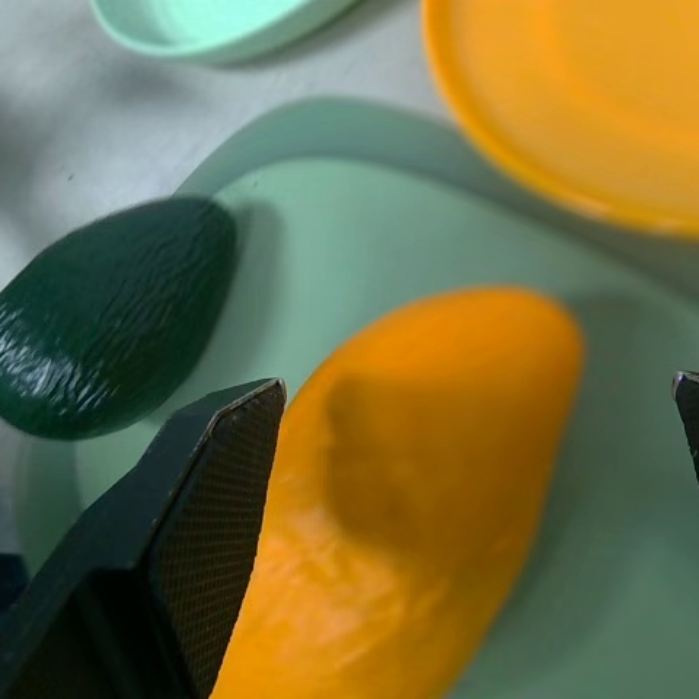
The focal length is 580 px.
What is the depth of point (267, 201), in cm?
20.7
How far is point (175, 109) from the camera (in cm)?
24.8
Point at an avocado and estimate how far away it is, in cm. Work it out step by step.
Position in the image: (93, 335)
Edge pixels: (7, 422), (220, 209)
Apparent size = √((220 − 7)² + (422 − 209)²) = 301 px
Real size ≈ 9.2 cm
Depth = focal length × real size / apparent size = 580 × 9.2 / 301 = 17.7 cm
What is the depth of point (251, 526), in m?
0.084
